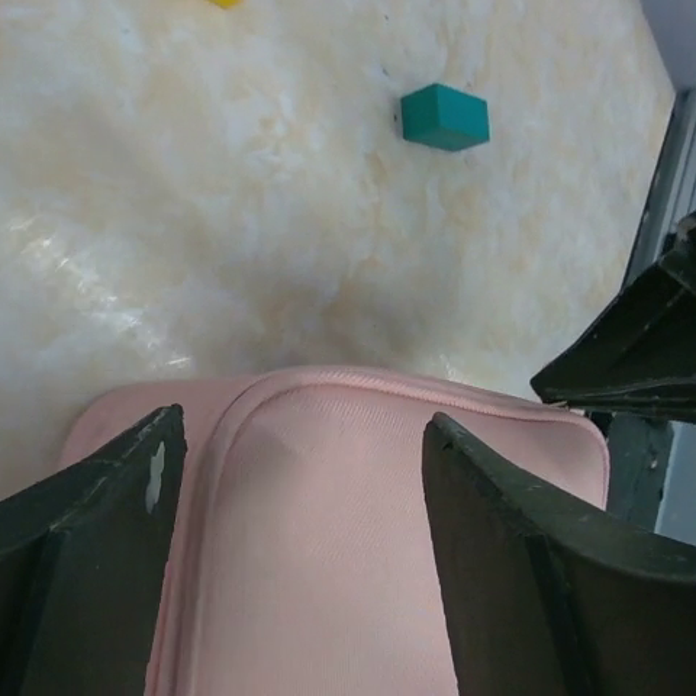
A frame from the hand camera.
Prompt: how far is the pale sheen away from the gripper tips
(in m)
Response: 0.137 meters

